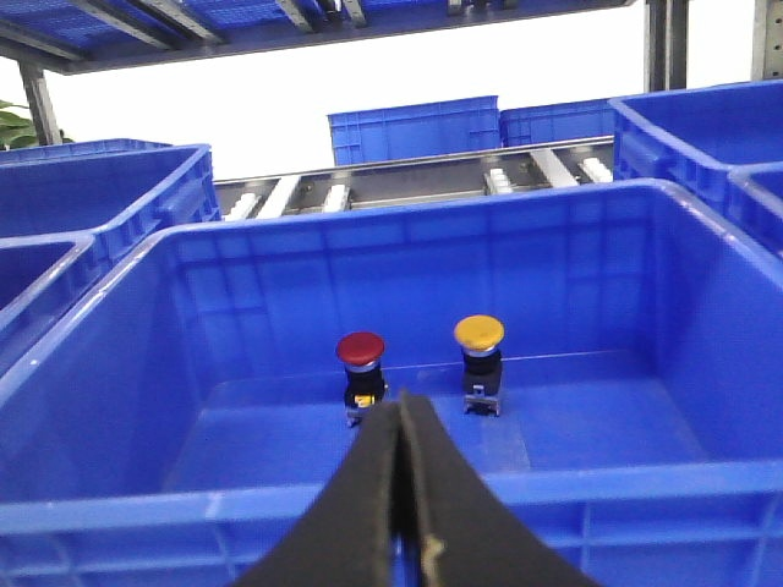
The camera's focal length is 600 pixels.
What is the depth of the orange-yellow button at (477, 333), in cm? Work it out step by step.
Real span ≈ 3.8 cm
Opposite edges: (454, 333), (503, 333)
Span in pixels = 503 - 454 = 49 px
Distance from the camera = focal length × real span / span in pixels = 600 × 3.8 / 49 = 46.5 cm
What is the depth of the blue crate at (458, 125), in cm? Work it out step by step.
Real span ≈ 42.2 cm
Opposite edges: (331, 140), (498, 121)
Span in pixels = √((498 - 331)² + (140 - 121)²) = 168 px
Distance from the camera = focal length × real span / span in pixels = 600 × 42.2 / 168 = 150.7 cm
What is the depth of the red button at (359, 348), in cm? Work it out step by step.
Real span ≈ 3.8 cm
Opposite edges: (336, 352), (384, 345)
Span in pixels = √((384 - 336)² + (352 - 345)²) = 49 px
Distance from the camera = focal length × real span / span in pixels = 600 × 3.8 / 49 = 46.5 cm
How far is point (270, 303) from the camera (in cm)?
54.2
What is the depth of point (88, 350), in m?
0.39
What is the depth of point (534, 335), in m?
0.55
